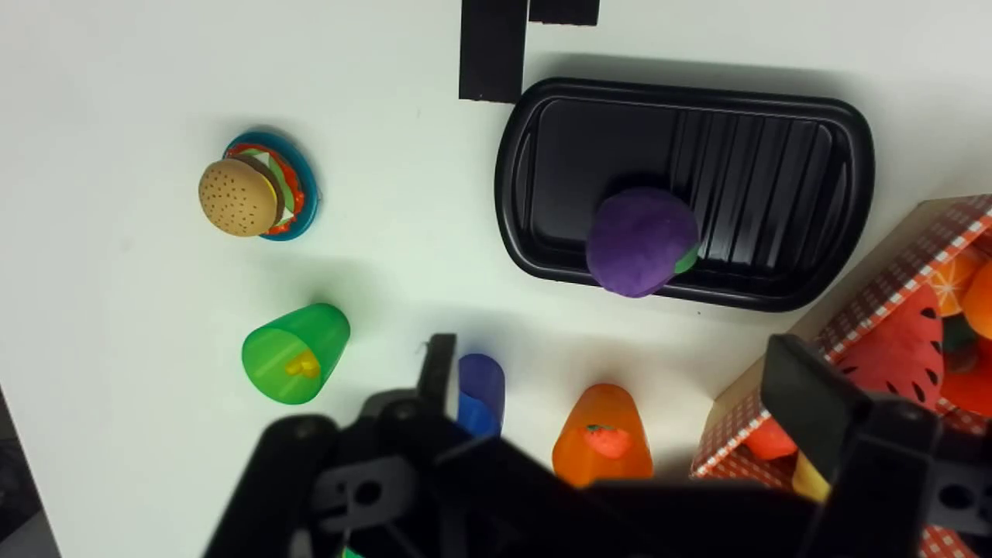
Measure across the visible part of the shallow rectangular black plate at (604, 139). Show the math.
Physical size ≈ 26.0 cm
Opposite edges: (494, 181), (869, 211)
Size in pixels = sqrt((869 - 494)^2 + (211 - 181)^2) = 376 px
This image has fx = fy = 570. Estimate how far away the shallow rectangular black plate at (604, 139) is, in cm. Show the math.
Depth = focal length * physical size / size in pixels = 570 * 26.0 / 376 = 39.4 cm
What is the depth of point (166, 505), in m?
0.729
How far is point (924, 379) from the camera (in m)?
0.325
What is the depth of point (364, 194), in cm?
50.1
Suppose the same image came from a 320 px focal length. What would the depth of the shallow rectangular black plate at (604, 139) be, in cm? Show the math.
Depth = focal length * physical size / size in pixels = 320 * 26.0 / 376 = 22.1 cm
